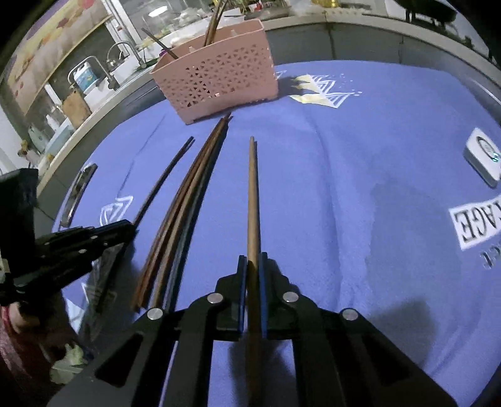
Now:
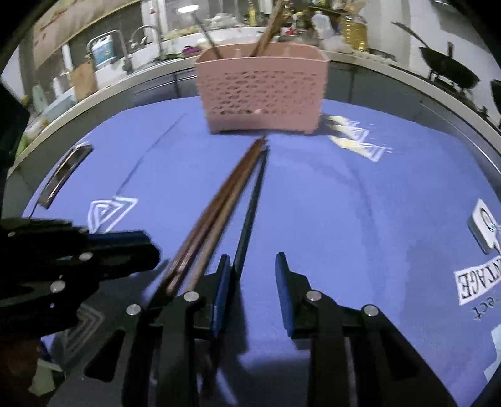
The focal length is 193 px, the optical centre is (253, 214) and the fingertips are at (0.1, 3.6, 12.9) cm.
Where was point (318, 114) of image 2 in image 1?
[274, 79]
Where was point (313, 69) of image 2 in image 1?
[251, 41]
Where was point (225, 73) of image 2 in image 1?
[179, 71]
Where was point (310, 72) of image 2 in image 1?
[249, 45]
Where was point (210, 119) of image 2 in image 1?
[181, 113]
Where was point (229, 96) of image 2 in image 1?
[189, 89]
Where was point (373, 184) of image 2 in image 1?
[333, 131]
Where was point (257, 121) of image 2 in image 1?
[221, 102]
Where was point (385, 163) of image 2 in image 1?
[350, 107]
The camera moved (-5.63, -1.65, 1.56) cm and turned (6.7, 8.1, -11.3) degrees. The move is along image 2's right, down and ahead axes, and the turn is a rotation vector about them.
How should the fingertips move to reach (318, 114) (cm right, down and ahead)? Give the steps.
Same point in image 1: (274, 79)
Lens distortion: noticeable, but triangulation still works here
Without the rotation = (274, 79) rotated by (-6.7, -8.1, 11.3) degrees = (268, 115)
Disparity in x = 268 - 318 = -50 px
Pixels from centre = 268 - 253 = 15 px
Depth = (focal length * move right - pixels from centre * move ahead) / disparity = (193 * (-5.63) - 15 * 1.56) / (-50) = (-1086.59 - 23.4) / (-50) = -1109.99 / (-50) = 22.2 cm
Right of the camera ≈ 8.7 cm
Down from the camera ≈ -13.3 cm
Offset = (right, down, depth) - fingertips = (8.7, -13.3, 22.2) - (0.1, 3.6, 12.9) = (8.6, -16.9, 9.3) cm
Between the fingers? no
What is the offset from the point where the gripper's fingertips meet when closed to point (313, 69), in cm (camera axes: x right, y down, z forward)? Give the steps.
Same point in image 1: (251, 41)
Lens distortion: too large to triangulate
Depth by eye ≈ 16.6 cm
Right of the camera ≈ 6.9 cm
Down from the camera ≈ -16.5 cm
Offset = (right, down, depth) - fingertips = (6.9, -16.5, 16.6) - (0.1, 3.6, 12.9) = (6.8, -20.1, 3.7) cm
Between the fingers? no
